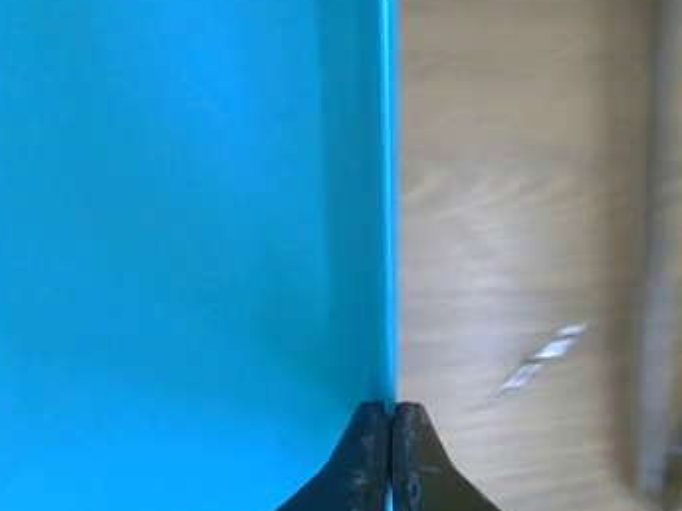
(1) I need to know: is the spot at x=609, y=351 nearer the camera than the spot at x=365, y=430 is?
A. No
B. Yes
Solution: A
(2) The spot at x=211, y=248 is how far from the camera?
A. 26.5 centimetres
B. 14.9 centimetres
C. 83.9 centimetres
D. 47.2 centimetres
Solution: B
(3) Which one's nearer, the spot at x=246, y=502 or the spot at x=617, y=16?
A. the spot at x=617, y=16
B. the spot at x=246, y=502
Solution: B
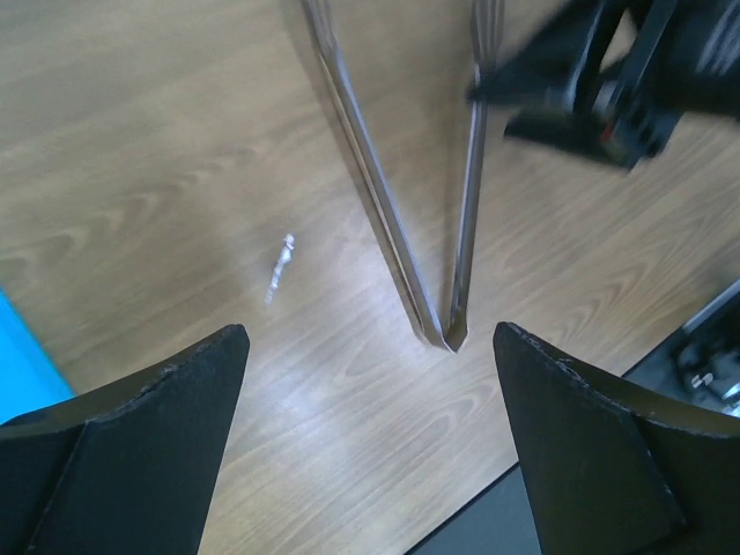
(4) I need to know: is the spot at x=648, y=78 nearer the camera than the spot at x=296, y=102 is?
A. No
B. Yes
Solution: B
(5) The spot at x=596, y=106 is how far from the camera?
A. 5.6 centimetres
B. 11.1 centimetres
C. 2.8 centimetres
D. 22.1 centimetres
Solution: D
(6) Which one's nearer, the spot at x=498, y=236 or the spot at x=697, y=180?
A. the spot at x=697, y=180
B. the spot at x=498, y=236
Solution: B
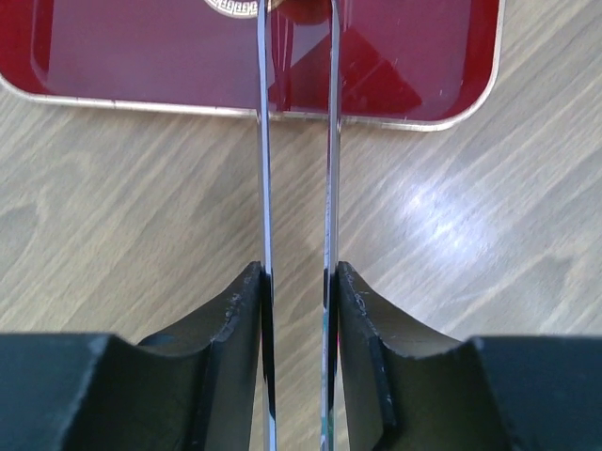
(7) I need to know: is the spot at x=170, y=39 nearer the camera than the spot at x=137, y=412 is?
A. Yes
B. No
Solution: B
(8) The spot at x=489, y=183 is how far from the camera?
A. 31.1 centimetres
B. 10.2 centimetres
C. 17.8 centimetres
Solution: C
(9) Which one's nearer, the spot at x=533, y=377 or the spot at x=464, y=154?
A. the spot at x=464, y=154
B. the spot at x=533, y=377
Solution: B
